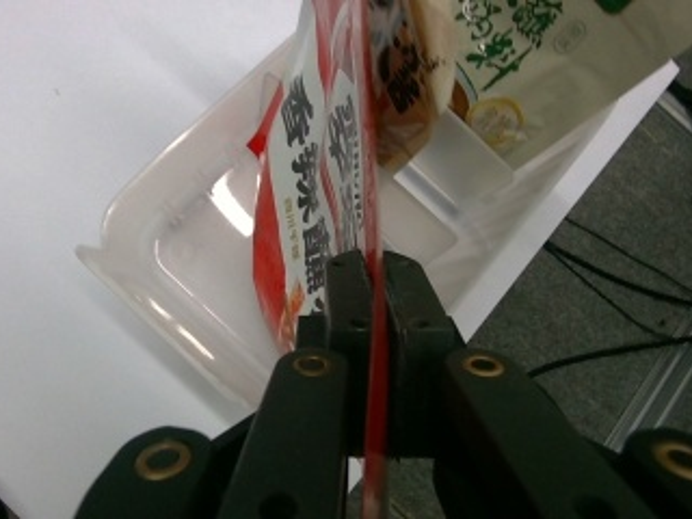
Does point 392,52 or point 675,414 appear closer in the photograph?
point 392,52

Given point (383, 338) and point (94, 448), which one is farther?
point (94, 448)

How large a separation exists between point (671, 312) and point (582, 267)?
0.230 m

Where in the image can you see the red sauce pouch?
(321, 204)

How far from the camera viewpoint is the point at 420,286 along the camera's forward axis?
93mm

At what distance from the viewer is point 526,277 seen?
101.9 cm

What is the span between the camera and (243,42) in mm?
294

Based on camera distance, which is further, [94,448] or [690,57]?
[690,57]

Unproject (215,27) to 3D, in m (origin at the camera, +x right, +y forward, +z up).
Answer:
(-0.083, 0.292, 0.147)

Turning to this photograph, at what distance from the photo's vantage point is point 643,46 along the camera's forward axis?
18.8 cm

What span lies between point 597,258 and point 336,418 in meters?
1.142

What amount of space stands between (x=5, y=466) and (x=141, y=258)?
0.399ft

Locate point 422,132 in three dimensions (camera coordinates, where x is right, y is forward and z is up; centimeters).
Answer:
(3.1, 19.5, 5.2)

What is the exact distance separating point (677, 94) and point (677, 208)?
278 millimetres

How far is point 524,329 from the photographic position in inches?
39.29

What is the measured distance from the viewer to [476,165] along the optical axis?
25.7 cm

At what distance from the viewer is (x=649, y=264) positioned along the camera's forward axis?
1077 millimetres

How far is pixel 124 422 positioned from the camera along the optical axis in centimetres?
23.9

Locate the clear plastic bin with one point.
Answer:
(167,293)
